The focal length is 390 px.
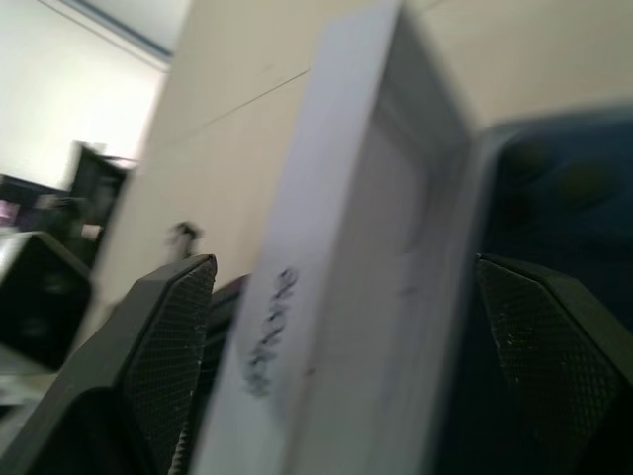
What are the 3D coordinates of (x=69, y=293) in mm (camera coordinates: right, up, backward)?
(-100, -23, -160)

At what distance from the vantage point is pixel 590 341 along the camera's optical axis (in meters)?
0.062

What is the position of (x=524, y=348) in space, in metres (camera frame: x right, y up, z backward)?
(0.043, -0.023, -0.079)

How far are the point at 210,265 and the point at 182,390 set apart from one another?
1.22 inches

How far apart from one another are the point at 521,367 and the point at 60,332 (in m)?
0.168

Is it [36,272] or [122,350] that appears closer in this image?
[122,350]

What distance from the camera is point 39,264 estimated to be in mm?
149

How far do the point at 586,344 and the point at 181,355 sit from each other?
0.228 ft

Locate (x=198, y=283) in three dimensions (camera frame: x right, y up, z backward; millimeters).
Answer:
(-25, -10, -86)

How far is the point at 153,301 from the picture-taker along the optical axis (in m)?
0.069

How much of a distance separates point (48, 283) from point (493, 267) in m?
0.159

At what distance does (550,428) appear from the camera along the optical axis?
6.8cm

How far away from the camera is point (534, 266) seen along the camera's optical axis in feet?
0.270

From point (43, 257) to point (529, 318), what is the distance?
16.5cm

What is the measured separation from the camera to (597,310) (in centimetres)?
6.7

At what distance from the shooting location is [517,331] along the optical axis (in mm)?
81

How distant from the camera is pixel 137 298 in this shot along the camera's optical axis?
2.82 inches

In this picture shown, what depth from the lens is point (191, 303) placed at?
0.266 feet

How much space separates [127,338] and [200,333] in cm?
2.5
